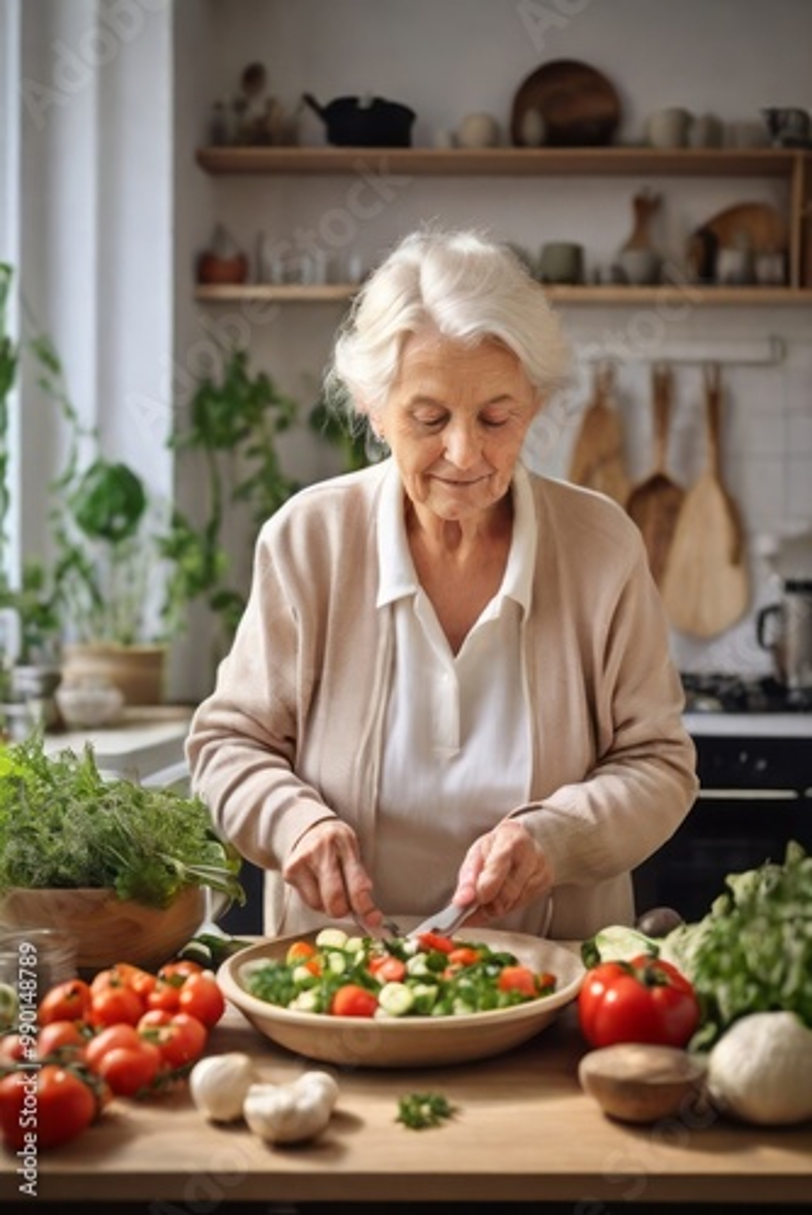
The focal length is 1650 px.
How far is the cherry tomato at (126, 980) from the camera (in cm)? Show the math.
Edges: (92, 979), (154, 982)
Real span ≈ 5.6 cm
Span in pixels = √((154 - 92)² + (982 - 979)²) = 62 px
Distance = focal length · real span / span in pixels = 1650 · 5.6 / 62 = 149.0 cm
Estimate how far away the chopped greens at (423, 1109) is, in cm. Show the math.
Edges: (397, 1111), (457, 1111)
Real span ≈ 4.7 cm
Span in pixels = 457 - 397 = 60 px
Distance = focal length · real span / span in pixels = 1650 · 4.7 / 60 = 129.2 cm
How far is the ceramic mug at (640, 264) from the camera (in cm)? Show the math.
Edges: (617, 266), (660, 266)
Real span ≈ 11.0 cm
Span in pixels = 660 - 617 = 43 px
Distance = focal length · real span / span in pixels = 1650 · 11.0 / 43 = 422.1 cm
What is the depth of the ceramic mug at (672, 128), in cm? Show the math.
Edges: (646, 128), (690, 128)
Real span ≈ 11.3 cm
Span in pixels = 690 - 646 = 44 px
Distance = focal length · real span / span in pixels = 1650 · 11.3 / 44 = 423.8 cm
